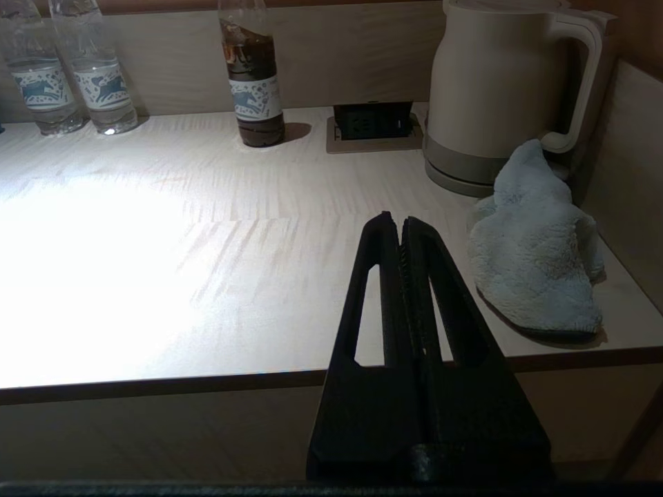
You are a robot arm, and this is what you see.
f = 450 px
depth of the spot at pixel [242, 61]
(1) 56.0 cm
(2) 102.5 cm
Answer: 1
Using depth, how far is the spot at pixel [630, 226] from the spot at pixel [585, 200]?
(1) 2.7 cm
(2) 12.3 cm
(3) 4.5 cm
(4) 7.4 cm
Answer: 4
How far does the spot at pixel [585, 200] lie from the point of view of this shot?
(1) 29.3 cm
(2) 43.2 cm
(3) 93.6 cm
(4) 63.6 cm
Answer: 2
